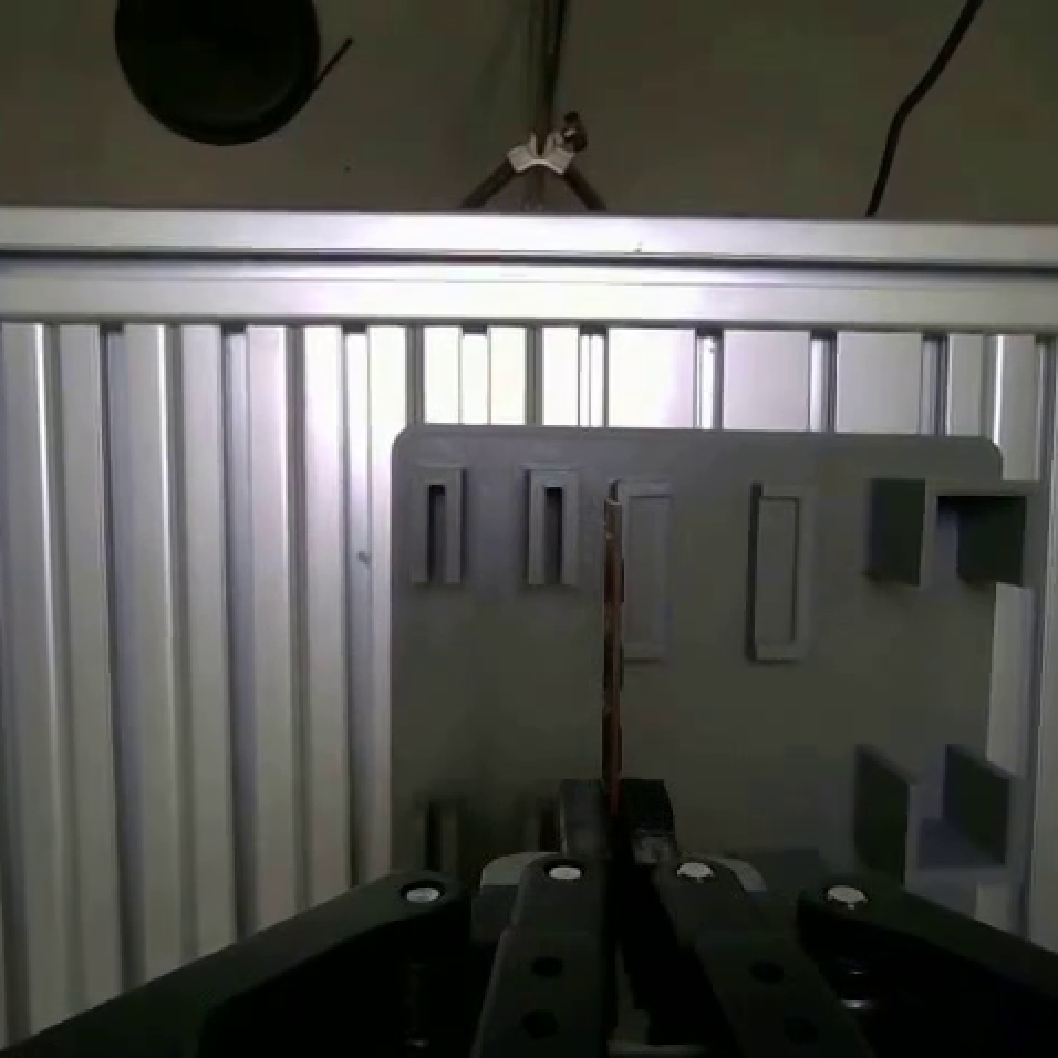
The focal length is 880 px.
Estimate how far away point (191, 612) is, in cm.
29.2
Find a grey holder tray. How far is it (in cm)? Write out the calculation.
Location: (813, 576)
Edge pixels: (396, 647), (991, 662)
Size in the image = sqrt((991 - 396)**2 + (662 - 647)**2) = 595 px
Real size ~ 20.5 cm
Depth = focal length * real size / size in the image = 880 * 20.5 / 595 = 30.3 cm
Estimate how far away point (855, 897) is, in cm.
11.3
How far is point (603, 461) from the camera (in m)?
0.286
